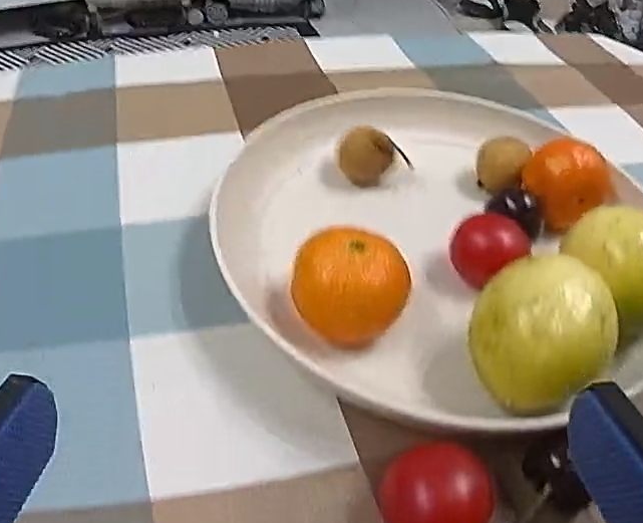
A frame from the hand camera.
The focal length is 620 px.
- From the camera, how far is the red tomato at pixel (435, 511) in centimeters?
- 18.4 centimetres
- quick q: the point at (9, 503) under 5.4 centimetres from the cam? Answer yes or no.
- no
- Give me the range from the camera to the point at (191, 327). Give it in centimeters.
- 26.9 centimetres
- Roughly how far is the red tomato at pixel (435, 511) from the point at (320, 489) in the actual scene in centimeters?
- 5.0 centimetres
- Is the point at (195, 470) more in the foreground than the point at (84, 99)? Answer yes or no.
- yes
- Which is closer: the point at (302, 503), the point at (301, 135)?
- the point at (302, 503)
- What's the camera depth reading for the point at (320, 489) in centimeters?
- 21.8 centimetres
